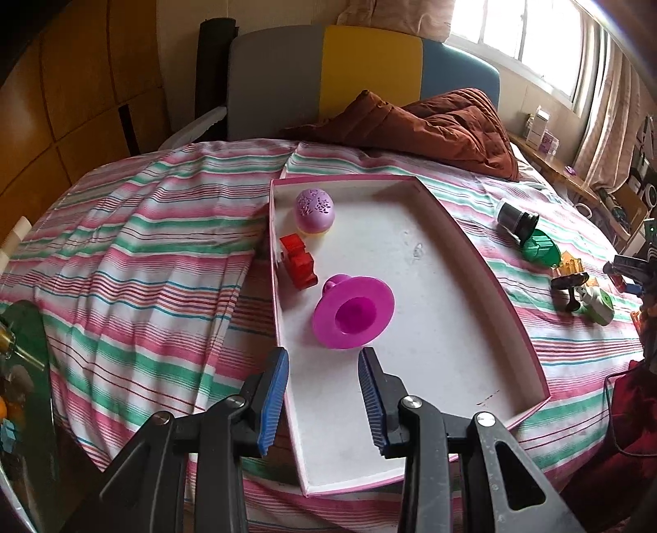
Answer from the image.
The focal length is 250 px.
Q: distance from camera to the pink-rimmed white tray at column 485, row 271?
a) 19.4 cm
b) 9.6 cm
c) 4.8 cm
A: a
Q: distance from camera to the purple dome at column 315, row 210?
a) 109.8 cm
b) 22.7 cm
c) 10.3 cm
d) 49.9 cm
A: b
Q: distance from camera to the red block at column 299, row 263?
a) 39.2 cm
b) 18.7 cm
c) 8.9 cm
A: b
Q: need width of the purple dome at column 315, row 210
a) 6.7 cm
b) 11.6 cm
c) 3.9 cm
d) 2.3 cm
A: c
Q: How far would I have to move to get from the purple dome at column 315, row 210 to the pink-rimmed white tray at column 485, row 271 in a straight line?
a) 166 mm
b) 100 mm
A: a
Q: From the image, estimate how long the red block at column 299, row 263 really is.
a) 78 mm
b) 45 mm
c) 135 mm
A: b
